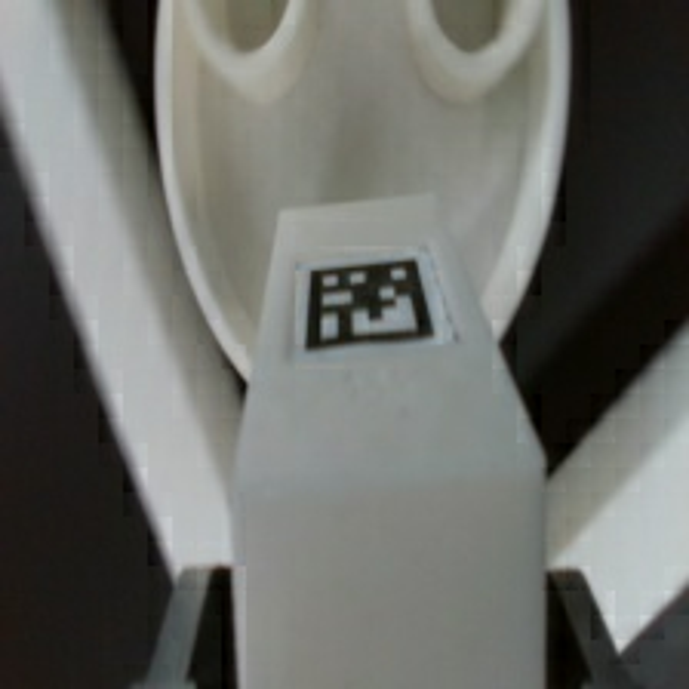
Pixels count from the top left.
Of point (13, 472) and point (509, 103), which has the smaller depth?
Point (509, 103)
What's the length of the vector from point (665, 527) to point (509, 103)? Give it in inches.
About 2.7 in
Quick one: depth of point (96, 262)? Give it in inches.
About 5.3 in
How far from the camera would you say point (130, 592) is? Give it in inches.
About 6.7 in
Need to know the nearer one: point (16, 549) or point (665, 87).
Point (665, 87)
Need depth of point (665, 527) from the camera. Give it in inches.
About 4.6 in
